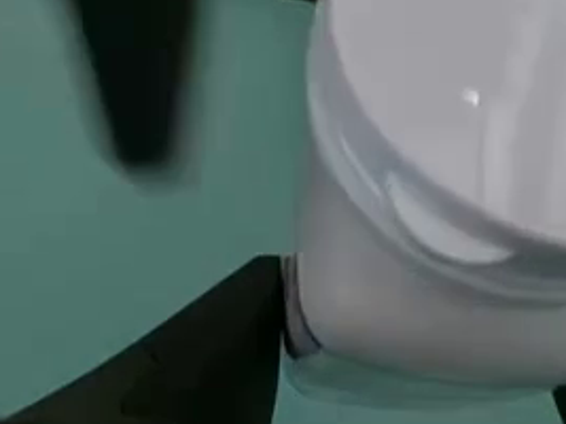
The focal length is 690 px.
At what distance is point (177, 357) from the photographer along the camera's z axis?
0.072m

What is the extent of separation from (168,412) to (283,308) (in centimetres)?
4.0

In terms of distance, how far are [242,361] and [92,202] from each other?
0.949 ft

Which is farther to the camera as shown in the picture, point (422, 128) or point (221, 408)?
point (221, 408)

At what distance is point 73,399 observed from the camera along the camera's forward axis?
65mm

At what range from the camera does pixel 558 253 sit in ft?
0.158

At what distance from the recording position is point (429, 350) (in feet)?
0.213

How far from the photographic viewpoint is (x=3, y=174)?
14.10 inches

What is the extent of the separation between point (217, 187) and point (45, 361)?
0.408 ft

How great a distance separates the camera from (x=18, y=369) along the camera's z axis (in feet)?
0.950

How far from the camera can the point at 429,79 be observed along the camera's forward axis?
49 millimetres

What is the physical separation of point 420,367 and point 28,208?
12.23 inches

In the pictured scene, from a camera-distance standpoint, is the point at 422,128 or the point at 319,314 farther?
the point at 319,314

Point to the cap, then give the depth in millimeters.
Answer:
[550, 54], 50 millimeters

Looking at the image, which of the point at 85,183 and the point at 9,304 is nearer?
the point at 9,304

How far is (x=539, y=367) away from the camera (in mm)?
65

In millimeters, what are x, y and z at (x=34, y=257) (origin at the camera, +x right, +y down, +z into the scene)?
(-113, 20, 327)

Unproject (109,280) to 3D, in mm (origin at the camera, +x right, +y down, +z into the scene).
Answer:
(-78, 31, 324)
